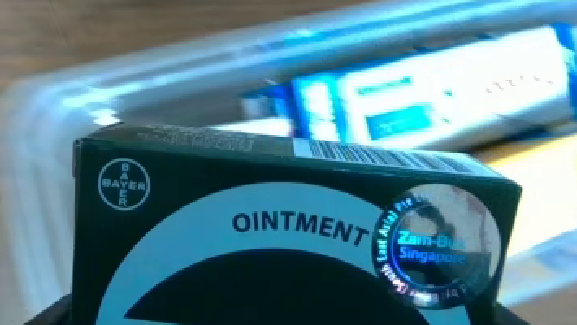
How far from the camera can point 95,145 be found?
0.07m

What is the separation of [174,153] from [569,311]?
34.8 cm

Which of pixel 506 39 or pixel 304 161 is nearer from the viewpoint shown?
pixel 304 161

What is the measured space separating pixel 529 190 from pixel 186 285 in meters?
0.20

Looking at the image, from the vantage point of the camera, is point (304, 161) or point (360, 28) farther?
point (360, 28)

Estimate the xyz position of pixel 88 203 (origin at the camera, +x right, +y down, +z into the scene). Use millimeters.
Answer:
(-28, 6, 72)

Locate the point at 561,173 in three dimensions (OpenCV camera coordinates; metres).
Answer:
(0.122, 0.004, 0.244)

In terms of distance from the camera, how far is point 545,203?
0.24m

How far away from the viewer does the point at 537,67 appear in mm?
277

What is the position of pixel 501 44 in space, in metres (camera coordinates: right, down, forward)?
(0.109, -0.061, 0.273)

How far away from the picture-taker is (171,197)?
2.84 inches

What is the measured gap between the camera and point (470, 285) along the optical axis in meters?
0.08

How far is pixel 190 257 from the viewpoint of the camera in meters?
0.07

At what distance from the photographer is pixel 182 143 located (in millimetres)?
75

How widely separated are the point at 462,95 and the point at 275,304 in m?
0.22

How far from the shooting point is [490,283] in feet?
0.25

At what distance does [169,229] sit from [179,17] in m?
0.24

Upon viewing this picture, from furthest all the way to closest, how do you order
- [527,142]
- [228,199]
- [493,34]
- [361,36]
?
[361,36] > [493,34] > [527,142] > [228,199]

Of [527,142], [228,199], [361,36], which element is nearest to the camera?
[228,199]

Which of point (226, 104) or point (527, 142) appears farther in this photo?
point (226, 104)

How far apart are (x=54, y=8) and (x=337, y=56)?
16.0 cm

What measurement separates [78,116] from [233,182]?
0.23m

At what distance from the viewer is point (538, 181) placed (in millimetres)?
241
